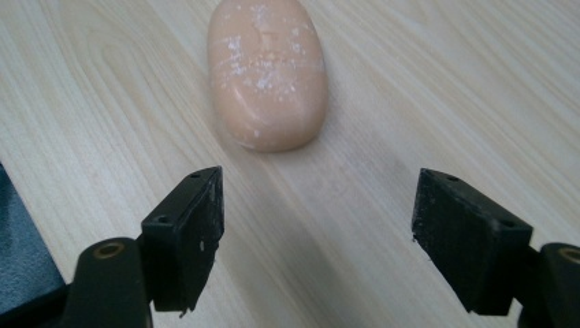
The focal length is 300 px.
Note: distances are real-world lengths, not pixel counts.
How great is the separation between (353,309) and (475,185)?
9.1 cm

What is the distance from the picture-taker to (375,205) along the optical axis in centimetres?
15.0

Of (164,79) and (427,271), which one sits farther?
(164,79)

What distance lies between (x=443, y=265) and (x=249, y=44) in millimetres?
120

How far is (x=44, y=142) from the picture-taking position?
0.149m

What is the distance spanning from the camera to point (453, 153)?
0.525 ft

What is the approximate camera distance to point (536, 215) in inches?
6.02

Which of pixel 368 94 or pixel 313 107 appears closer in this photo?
pixel 313 107

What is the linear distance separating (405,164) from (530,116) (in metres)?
0.082

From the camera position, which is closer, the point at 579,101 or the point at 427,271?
the point at 427,271

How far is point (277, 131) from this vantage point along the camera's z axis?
135mm

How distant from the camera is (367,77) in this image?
0.560 ft

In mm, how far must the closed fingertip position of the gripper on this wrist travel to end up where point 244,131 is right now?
43

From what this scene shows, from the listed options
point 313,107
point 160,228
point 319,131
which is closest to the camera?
point 160,228

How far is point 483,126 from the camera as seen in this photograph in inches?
6.53

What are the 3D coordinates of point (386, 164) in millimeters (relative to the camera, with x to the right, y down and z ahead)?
(51, 1, 156)

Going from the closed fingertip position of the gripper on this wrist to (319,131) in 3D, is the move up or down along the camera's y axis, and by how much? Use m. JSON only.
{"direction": "up", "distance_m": 0.024}

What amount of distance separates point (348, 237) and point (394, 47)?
11.6 cm

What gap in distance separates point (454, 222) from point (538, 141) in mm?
133

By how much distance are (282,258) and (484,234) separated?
9.2 centimetres

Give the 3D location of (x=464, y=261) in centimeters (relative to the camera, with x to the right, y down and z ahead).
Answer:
(4.3, 2.4, 7.3)

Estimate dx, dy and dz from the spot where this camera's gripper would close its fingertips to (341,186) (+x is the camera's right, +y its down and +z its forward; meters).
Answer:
(0.017, 0.005, 0.039)

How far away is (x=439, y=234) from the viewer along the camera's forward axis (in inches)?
3.25

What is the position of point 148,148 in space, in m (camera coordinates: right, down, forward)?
(-0.072, -0.008, 0.151)

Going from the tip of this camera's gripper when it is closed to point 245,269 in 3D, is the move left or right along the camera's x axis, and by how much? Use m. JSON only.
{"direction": "left", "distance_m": 0.029}

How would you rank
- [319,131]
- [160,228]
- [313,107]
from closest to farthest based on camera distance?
[160,228] → [313,107] → [319,131]

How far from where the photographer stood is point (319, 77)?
0.142 meters
